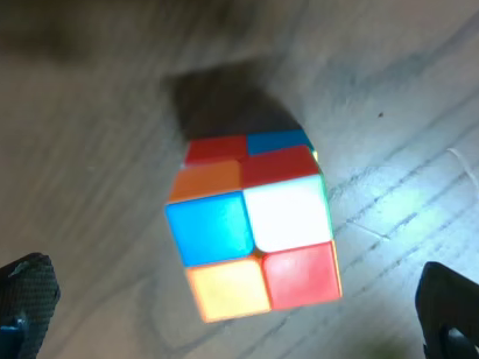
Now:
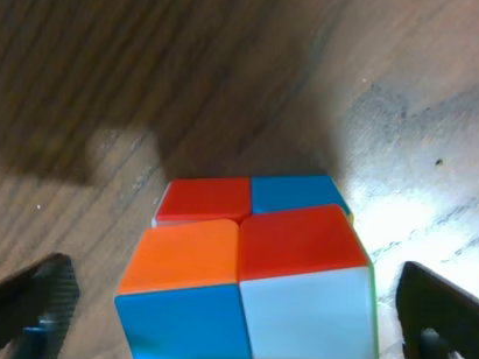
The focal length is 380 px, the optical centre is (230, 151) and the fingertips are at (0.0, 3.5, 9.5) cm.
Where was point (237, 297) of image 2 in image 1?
[242, 199]
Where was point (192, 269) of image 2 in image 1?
[213, 188]
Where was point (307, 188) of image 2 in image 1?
[284, 138]
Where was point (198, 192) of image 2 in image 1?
[211, 146]
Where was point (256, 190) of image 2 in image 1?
[250, 142]
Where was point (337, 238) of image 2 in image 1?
[303, 161]
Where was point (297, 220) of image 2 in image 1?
[278, 157]
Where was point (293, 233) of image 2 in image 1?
[275, 164]
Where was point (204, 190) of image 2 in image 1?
[215, 145]
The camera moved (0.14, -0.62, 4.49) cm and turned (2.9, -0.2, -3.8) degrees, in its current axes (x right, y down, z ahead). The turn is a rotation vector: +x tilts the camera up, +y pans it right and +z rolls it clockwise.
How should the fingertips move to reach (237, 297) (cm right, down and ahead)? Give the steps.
In image 1: (242, 199)
Lens distortion: small
With the camera's turn undone = (242, 199) rotated by (-2.9, 0.2, 3.8) degrees = (240, 219)
Shift in y = 219 - 297 = -78 px
Pixels from centre = 219 - 151 = 68 px
Depth = (focal length × move down - pixels from centre × move ahead) / shift = (380 × (-0.62) - 68 × 4.49) / (-78) = (-235.6 - 305.32) / (-78) = -540.92 / (-78) = 6.9 cm
Right of the camera = (x - centre x) × depth / focal length = (237 - 230) × 6.9 / 380 = 0.1 cm
Down from the camera = (y - centre y) × depth / focal length = (297 - 151) × 6.9 / 380 = 2.7 cm
Offset = (right, down, depth) - fingertips = (0.1, 2.7, 6.9) - (0.0, 3.5, 9.5) = (0.1, -0.8, -2.6) cm
Between the fingers? maybe
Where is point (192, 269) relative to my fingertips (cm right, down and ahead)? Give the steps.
In image 1: (213, 188)
Lens distortion: small
With the camera's turn undone = (213, 188) rotated by (-2.9, 0.2, 3.8) degrees = (211, 206)
Shift in y = 206 - 269 = -63 px
Pixels from centre = 206 - 151 = 55 px
Depth = (focal length × move down - pixels from centre × move ahead) / shift = (380 × (-0.62) - 55 × 4.49) / (-63) = (-235.6 - 246.95) / (-63) = -482.55 / (-63) = 7.7 cm
Right of the camera = (x - centre x) × depth / focal length = (192 - 230) × 7.7 / 380 = -0.8 cm
Down from the camera = (y - centre y) × depth / focal length = (269 - 151) × 7.7 / 380 = 2.4 cm
Offset = (right, down, depth) - fingertips = (-0.8, 2.4, 7.7) - (0.0, 3.5, 9.5) = (-0.8, -1.1, -1.8) cm
Between the fingers? maybe
